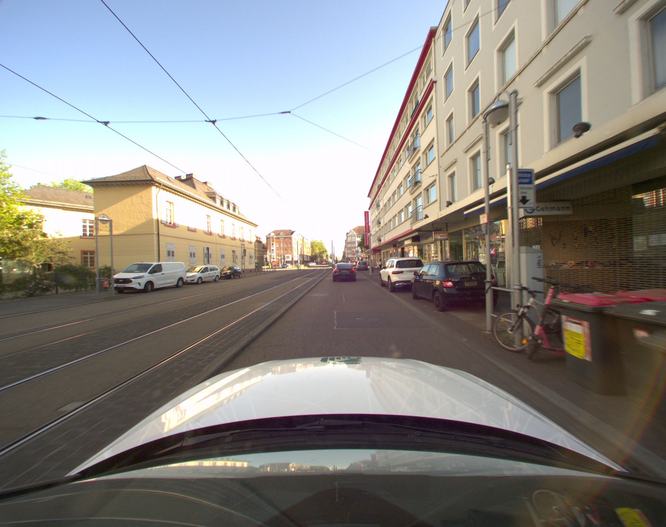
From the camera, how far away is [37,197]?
93.8 ft

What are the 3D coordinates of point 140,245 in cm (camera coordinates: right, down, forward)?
(-1733, -143, 2197)

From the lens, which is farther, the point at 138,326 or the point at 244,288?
the point at 244,288

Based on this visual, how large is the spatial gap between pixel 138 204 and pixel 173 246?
457 cm

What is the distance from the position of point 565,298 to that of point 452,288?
3887 millimetres

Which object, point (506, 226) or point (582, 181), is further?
point (506, 226)

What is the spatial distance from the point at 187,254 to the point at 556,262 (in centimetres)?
2987

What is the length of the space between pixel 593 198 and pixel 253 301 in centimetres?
1126

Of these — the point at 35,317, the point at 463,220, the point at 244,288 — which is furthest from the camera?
the point at 244,288

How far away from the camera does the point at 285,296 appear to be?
10.6m

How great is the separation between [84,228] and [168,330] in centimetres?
4324

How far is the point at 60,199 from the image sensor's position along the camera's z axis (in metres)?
30.2

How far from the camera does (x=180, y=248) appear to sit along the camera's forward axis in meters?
25.6

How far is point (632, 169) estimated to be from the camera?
489 centimetres

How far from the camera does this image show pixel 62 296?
14231mm

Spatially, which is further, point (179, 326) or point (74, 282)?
point (74, 282)

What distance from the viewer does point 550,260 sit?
9.27 m

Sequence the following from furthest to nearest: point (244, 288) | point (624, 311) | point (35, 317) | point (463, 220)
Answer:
point (244, 288) → point (463, 220) → point (35, 317) → point (624, 311)

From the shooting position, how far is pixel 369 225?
2168 inches

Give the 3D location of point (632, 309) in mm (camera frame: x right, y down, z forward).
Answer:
(2808, 448, 2373)

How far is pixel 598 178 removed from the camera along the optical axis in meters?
5.55

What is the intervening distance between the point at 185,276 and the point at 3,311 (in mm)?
9921

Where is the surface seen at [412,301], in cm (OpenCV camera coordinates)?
(269, 142, 902)
